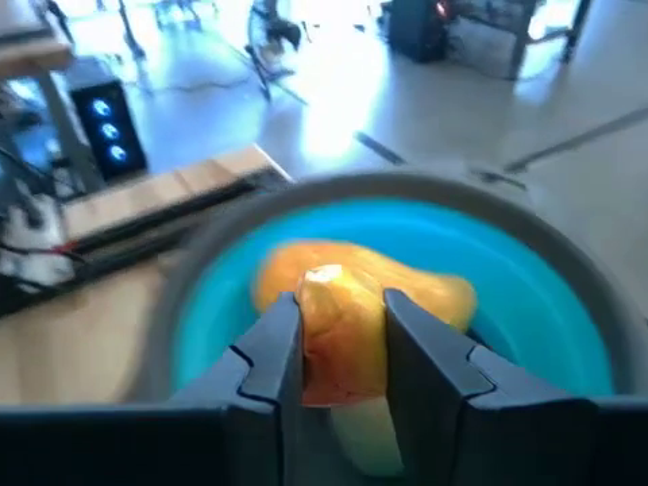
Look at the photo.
Query: In the actual world, the elongated orange-yellow fruit at <424, 290> is how far from the spot at pixel <586, 72>? Give it in m.
Result: The actual distance between the elongated orange-yellow fruit at <424, 290> and the spot at pixel <586, 72> is close to 3.62 m.
Query: What's the distance to the round blue bowl at <525, 290> from the camera position? Give it in m.
Result: Seen from the camera, the round blue bowl at <525, 290> lies at a depth of 0.23 m.
Query: Please tell me the depth of the spot at pixel <628, 23> as seen from the camera. Give it in m.
Result: Along the camera's viewing axis, the spot at pixel <628, 23> is 3.84 m out.
Query: Which object, the spot at pixel <413, 60> or the tiny orange fruit at <334, 331>, has more distance to the camera?
Result: Out of the spot at pixel <413, 60> and the tiny orange fruit at <334, 331>, the one further from the camera is the spot at pixel <413, 60>.
Query: Depth to the elongated orange-yellow fruit at <424, 290>, please. Give it in m.
Result: The distance between the camera and the elongated orange-yellow fruit at <424, 290> comes out to 0.23 m.
Query: If you measured from the camera, would the spot at pixel <178, 39> or the spot at pixel <586, 72> be closer?
Result: Between the spot at pixel <178, 39> and the spot at pixel <586, 72>, the lens is nearest to the spot at pixel <586, 72>.
